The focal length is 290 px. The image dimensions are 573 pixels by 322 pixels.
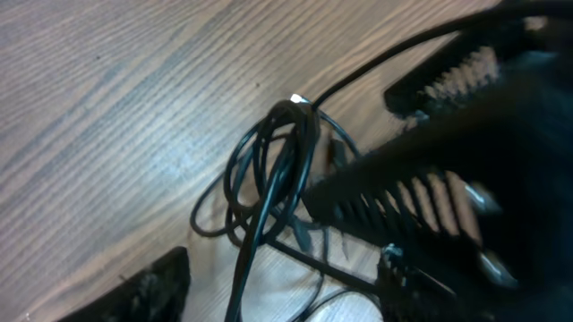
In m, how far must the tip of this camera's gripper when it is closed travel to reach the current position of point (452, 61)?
0.13

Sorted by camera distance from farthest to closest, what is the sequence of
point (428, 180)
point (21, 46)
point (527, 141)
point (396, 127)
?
point (396, 127)
point (21, 46)
point (428, 180)
point (527, 141)

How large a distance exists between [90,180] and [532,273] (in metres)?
0.28

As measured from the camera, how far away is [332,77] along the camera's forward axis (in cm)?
33.0

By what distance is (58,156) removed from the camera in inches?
9.26

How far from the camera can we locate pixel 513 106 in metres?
0.05

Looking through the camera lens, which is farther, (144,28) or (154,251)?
(144,28)

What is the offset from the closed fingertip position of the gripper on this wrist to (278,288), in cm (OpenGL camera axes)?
(-0.7, -8.7, -18.0)

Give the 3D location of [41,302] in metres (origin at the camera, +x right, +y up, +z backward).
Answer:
(-0.186, -0.107, -0.218)

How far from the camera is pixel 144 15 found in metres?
0.27

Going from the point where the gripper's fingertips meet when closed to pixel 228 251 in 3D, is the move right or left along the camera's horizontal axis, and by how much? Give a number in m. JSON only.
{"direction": "left", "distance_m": 0.053}

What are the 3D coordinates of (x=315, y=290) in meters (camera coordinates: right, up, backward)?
(0.028, -0.127, -0.287)

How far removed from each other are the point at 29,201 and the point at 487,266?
0.29 m

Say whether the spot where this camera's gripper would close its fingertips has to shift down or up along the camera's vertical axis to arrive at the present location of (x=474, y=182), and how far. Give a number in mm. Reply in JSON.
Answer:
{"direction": "up", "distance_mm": 29}

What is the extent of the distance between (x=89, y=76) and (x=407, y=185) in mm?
281

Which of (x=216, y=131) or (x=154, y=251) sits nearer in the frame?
(x=154, y=251)

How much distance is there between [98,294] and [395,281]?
24.6 centimetres

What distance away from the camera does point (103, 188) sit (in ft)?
0.79

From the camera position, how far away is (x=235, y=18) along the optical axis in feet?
0.99

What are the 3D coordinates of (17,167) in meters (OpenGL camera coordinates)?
(-0.212, -0.005, -0.226)

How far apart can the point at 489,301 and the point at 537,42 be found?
12.2cm

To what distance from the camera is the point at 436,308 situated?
60mm

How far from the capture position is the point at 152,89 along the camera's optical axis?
26.6 centimetres

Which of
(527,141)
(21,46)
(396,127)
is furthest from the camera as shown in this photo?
(396,127)

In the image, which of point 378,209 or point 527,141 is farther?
point 378,209

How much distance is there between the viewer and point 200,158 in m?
0.27
